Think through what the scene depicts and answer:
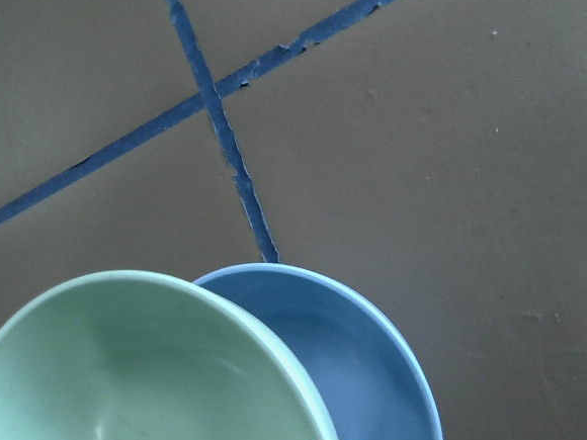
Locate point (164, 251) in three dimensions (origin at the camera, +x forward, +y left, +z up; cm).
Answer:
(27.5, 7.6, -1.8)

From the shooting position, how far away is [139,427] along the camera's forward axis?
190mm

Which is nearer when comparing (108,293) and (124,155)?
(108,293)

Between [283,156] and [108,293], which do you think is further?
[283,156]

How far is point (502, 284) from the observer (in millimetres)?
214

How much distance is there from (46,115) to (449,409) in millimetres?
295

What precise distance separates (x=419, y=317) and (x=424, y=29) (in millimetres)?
138

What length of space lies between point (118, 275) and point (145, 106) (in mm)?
136

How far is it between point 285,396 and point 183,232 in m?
0.128

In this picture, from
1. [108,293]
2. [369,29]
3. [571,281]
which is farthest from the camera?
[369,29]

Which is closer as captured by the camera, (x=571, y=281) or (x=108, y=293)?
(x=108, y=293)

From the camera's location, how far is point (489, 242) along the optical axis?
0.707ft

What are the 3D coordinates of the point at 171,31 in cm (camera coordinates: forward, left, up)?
(27.1, 7.0, 10.9)

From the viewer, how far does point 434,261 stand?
0.734ft

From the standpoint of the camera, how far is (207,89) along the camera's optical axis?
263 mm

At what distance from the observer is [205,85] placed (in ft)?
0.864

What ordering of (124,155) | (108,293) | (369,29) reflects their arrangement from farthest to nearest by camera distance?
(124,155), (369,29), (108,293)

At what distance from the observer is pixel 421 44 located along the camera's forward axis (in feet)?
0.734

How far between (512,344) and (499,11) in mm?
152

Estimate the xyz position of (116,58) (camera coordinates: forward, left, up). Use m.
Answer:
(0.284, 0.107, 0.098)

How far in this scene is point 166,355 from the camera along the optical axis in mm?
187

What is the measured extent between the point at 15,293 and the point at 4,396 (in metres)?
0.159

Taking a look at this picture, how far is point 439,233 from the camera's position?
0.731 ft
